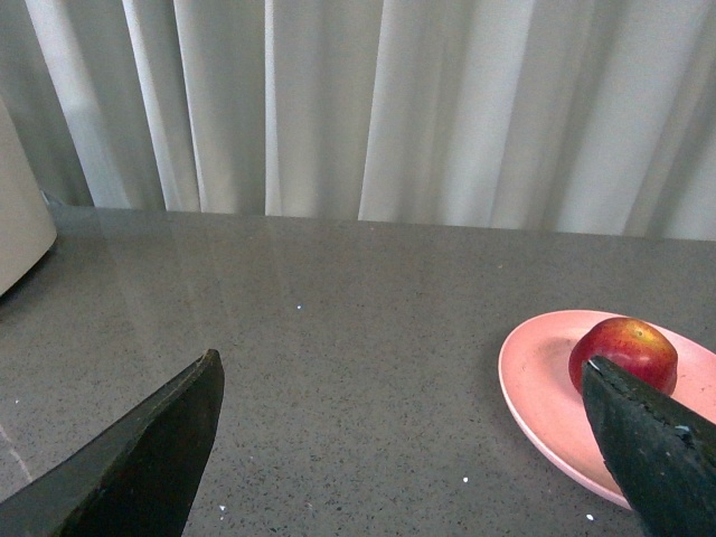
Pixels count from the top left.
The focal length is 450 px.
On which side, left or right, of the fingers is the plate at pixel (543,399)?
right
On which side, left or right, of the fingers is the apple at pixel (624,340)?
right
What is the remaining forward travel for the fingers to reach the apple at pixel (624,340)? No need to be exact.
21 cm
how far forward must the claw go to be level with the plate at pixel (543,399)
No need to be exact.
21 cm
Where does the plate at pixel (543,399) lie vertically with respect to the gripper's line of approach, according to the wrist camera? No need to be exact.
down: 23 cm
